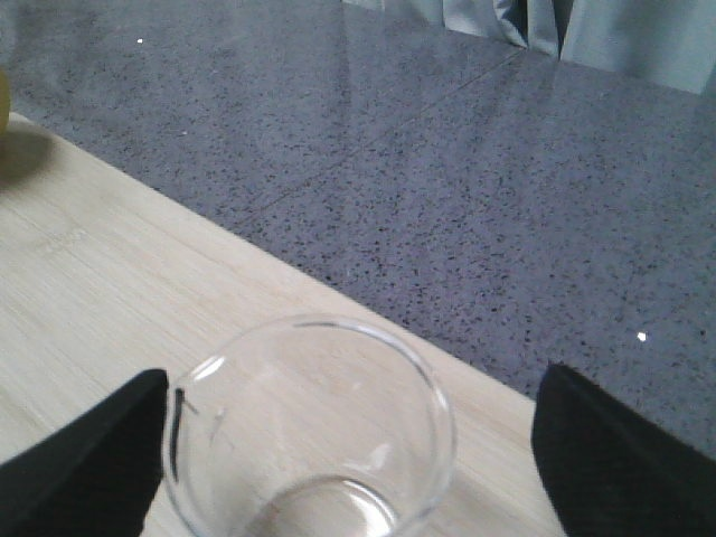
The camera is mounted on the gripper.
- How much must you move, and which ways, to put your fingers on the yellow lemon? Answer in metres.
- 0.164 m to the left, 0.058 m up, 0.172 m forward
